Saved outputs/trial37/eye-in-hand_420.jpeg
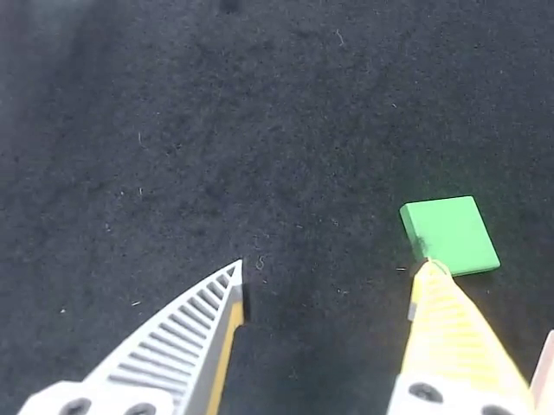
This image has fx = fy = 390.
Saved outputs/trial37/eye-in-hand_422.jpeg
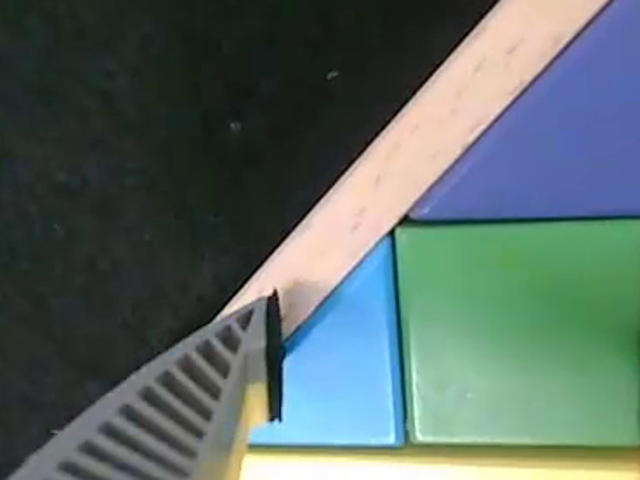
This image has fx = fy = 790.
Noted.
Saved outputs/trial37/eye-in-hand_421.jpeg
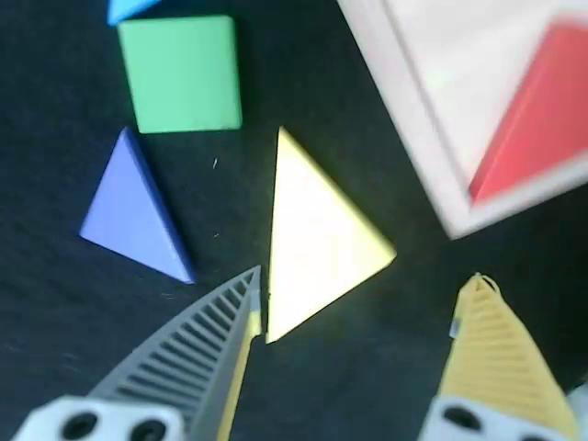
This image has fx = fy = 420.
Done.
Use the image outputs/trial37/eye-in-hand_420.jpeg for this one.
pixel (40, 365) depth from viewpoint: 14.7 cm.
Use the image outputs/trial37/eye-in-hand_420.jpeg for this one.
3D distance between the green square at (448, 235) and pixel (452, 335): 8.8 cm.
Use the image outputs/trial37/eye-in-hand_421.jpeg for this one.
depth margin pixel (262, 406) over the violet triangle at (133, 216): 5.5 cm.
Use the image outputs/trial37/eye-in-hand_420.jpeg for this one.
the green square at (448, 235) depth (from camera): 17.4 cm.
